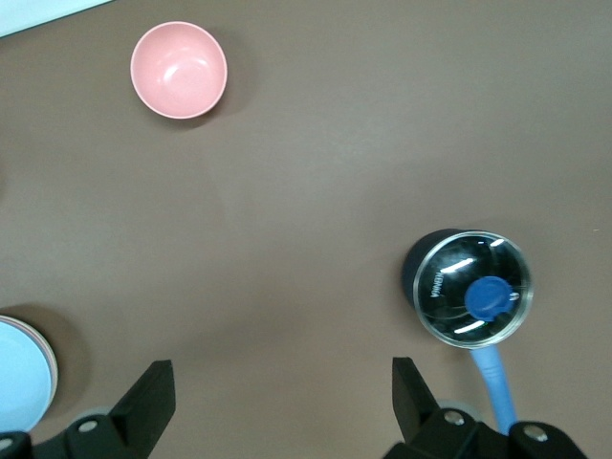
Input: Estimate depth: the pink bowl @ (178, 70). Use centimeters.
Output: around 56.4 centimeters
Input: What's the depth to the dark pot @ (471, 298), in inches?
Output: around 19.0 inches
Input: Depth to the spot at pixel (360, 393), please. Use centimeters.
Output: around 62.7 centimeters
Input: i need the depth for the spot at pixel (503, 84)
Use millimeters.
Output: around 586 millimeters
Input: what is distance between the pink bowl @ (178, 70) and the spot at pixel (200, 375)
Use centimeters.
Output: around 49.2 centimeters
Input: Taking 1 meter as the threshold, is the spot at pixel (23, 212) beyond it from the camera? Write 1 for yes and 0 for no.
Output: 0
